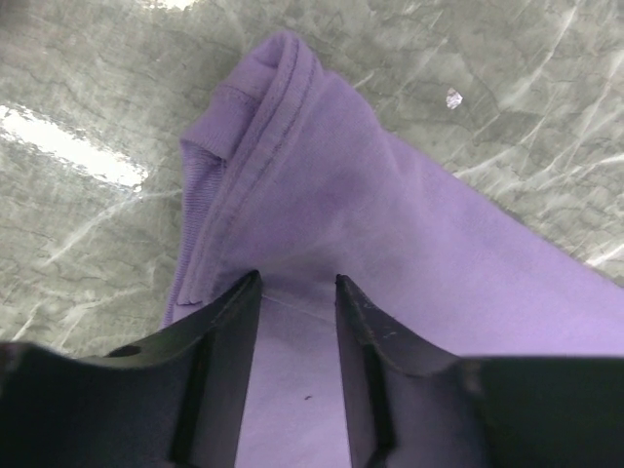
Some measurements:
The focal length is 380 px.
The approach depth from the fingertips to the lavender cloth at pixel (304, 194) is about 2 cm.
